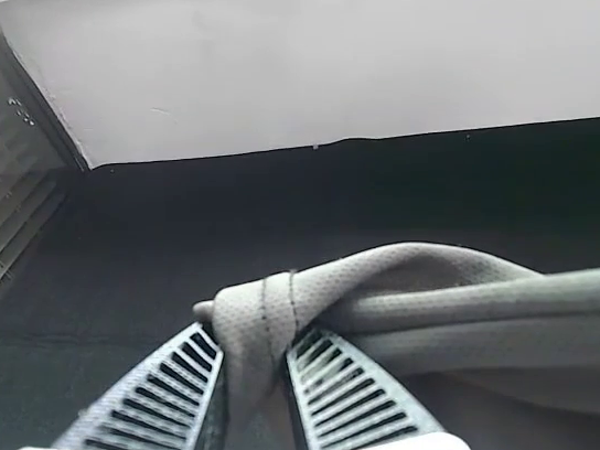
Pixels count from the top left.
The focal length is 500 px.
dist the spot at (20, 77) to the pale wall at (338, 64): 0.44 meters
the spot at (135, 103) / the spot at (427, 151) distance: 0.41 meters
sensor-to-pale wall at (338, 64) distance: 0.61 meters
